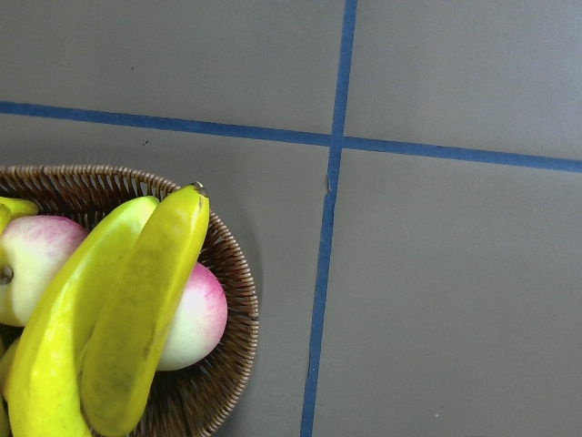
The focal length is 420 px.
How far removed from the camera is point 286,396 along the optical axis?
0.360 metres

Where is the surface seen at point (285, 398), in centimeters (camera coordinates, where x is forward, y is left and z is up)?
(36.0, 0.5, -15.5)

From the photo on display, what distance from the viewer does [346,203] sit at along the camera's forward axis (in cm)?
35.6

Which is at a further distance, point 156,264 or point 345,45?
point 345,45

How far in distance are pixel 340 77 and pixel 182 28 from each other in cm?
13.8

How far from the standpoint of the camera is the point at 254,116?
0.352m

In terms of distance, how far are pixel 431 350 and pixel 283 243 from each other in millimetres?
157

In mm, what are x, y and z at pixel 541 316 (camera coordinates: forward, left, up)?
(363, -216, -86)

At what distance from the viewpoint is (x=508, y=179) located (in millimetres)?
358

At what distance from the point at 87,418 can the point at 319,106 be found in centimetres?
27.8

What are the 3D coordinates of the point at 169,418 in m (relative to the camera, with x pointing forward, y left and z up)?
(0.329, 0.096, -0.158)

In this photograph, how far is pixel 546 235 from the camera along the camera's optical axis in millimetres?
360

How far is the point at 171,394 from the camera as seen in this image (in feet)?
1.112

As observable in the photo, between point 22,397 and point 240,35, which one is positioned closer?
point 22,397

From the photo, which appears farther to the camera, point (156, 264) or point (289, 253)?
point (289, 253)

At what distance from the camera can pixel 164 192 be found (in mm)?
312

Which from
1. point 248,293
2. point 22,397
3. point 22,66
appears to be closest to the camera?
point 22,397

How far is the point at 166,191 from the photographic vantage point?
0.312 metres

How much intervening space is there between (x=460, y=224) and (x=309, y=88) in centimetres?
17.2

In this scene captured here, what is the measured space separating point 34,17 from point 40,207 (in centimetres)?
15.8

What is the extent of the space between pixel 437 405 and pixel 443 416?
0.43 inches

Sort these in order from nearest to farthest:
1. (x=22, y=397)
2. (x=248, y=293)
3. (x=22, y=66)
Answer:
(x=22, y=397) < (x=248, y=293) < (x=22, y=66)

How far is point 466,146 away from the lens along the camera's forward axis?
356mm
